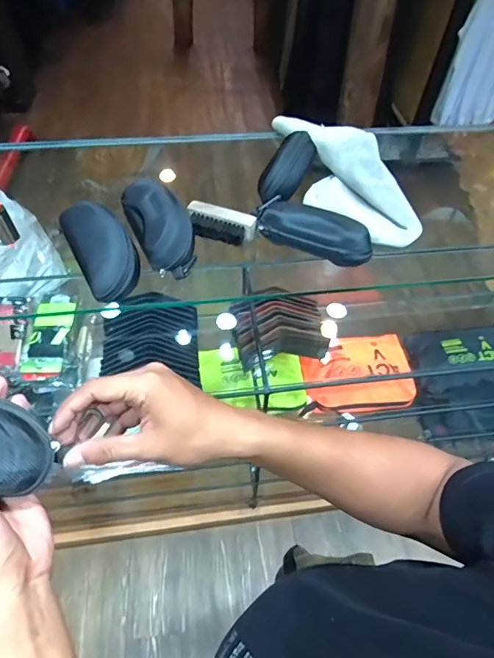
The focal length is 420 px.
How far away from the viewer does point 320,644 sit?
0.33m

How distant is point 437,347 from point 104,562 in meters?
1.24

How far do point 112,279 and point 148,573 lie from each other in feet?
3.95

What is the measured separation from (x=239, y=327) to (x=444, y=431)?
2.778 feet

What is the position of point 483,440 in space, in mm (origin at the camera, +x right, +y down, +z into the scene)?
(735, 349, 1310)

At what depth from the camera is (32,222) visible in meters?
1.97

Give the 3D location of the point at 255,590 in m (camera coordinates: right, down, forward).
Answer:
(0.027, 0.835, 1.342)

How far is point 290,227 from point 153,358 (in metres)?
0.49

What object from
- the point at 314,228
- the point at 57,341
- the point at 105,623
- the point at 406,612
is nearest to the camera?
the point at 406,612

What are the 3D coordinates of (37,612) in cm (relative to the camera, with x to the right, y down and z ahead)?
(-14.6, 19.7, 29.2)

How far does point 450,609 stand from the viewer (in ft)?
0.87

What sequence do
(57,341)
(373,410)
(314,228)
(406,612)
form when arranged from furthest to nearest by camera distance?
(373,410) → (57,341) → (314,228) → (406,612)

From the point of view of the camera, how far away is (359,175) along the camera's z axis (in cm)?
64.7

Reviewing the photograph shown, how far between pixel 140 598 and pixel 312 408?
2.717 feet

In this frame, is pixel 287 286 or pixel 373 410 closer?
pixel 373 410

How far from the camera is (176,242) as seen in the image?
0.53 metres

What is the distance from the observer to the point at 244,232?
22.85 inches

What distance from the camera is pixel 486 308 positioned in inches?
52.05

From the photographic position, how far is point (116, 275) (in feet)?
1.64

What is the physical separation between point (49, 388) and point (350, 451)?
75.5 cm

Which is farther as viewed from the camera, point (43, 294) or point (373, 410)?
point (373, 410)

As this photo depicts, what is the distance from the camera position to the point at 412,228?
0.60 metres

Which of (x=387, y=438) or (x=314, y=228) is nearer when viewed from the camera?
(x=387, y=438)
